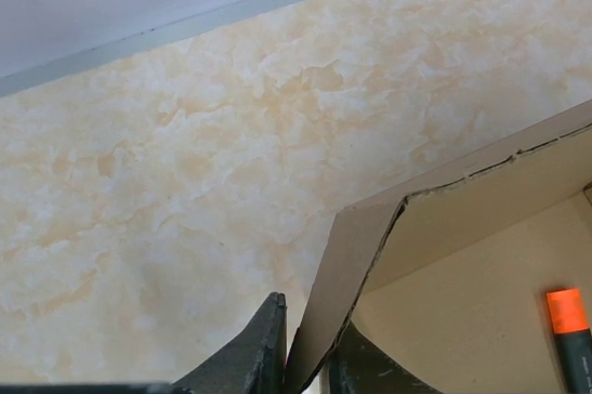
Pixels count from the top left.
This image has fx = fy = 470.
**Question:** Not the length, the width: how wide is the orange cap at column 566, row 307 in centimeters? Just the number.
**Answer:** 2.5

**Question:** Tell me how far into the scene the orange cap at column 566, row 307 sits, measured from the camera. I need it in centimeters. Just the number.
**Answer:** 36.1

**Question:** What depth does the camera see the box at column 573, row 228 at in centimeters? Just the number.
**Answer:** 39.3

